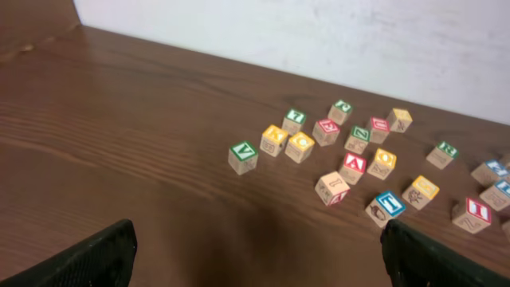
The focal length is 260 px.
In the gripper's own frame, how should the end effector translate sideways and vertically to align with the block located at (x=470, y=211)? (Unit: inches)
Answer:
The sideways and vertical offset from the gripper's axis to the block located at (x=470, y=211) is 11.1 in right and 6.2 in down.
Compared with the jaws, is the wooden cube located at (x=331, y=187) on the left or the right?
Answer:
Looks like right.
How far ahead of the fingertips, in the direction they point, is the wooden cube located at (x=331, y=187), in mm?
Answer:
The wooden cube located at (x=331, y=187) is 204 mm ahead.
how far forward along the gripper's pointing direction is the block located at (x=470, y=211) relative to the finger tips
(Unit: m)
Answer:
About 0.193 m.
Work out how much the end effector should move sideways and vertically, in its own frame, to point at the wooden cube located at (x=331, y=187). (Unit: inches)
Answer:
The alignment correction needed for the wooden cube located at (x=331, y=187) in the end effector's frame is 3.8 in right and 4.9 in down.
